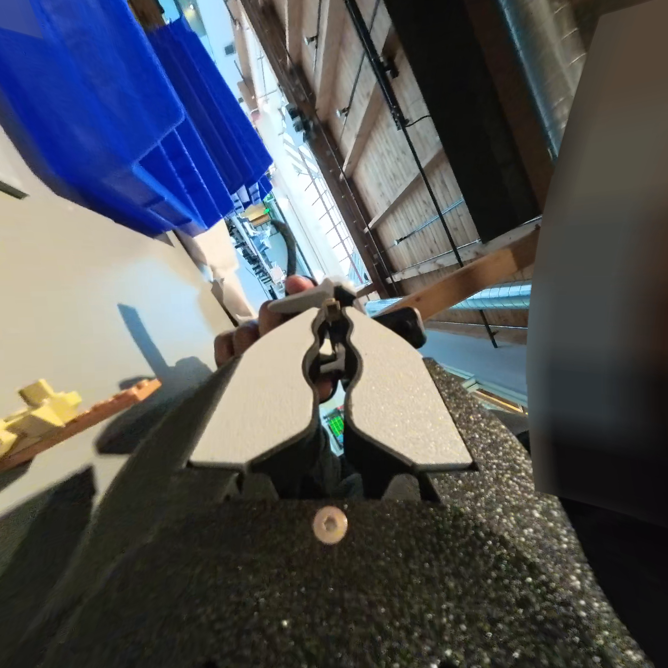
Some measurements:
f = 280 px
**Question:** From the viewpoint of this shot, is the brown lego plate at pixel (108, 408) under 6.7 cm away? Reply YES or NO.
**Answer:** NO

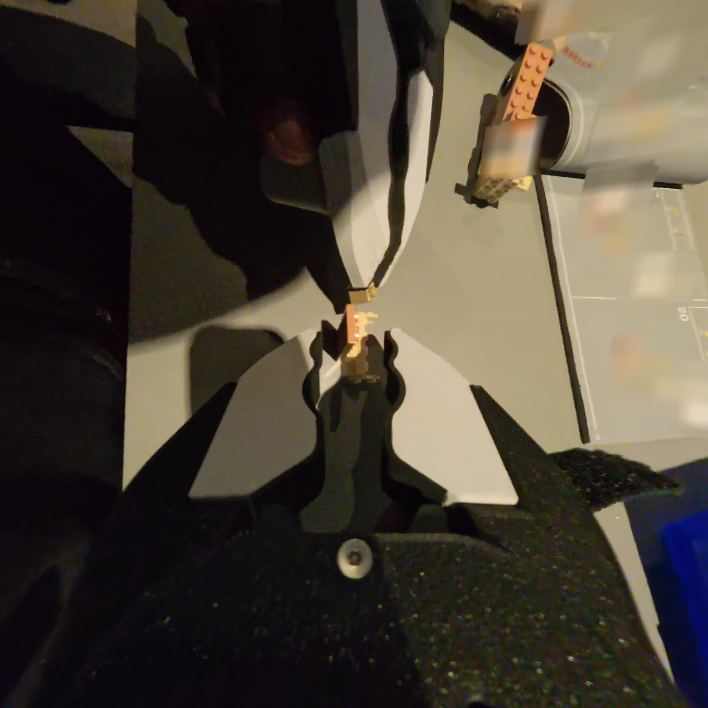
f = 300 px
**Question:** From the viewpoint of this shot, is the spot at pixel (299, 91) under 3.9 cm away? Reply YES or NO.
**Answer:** NO

